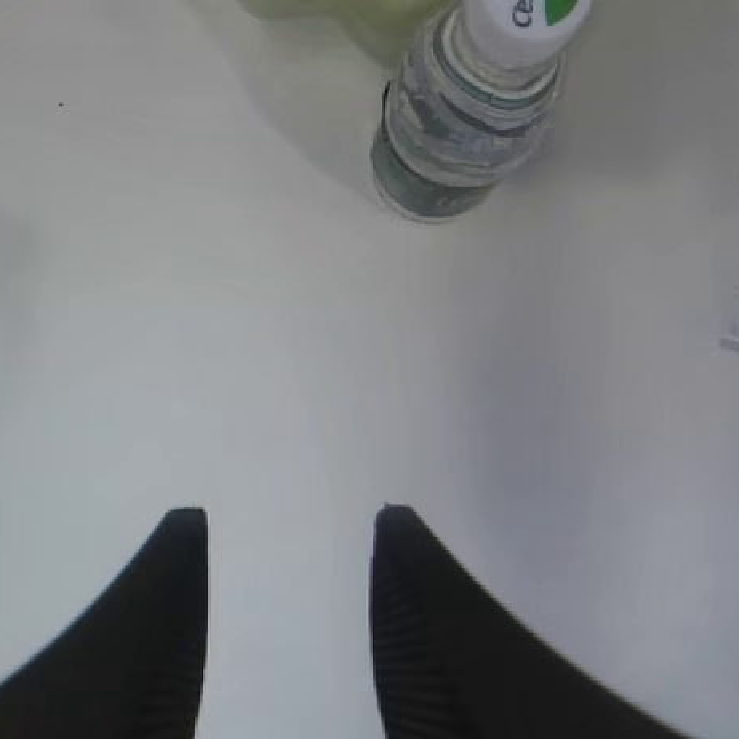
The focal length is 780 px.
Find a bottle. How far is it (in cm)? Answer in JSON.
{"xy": [471, 96], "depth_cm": 25.1}
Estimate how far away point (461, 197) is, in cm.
32.6
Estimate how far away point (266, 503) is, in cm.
38.8
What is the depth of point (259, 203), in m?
0.392
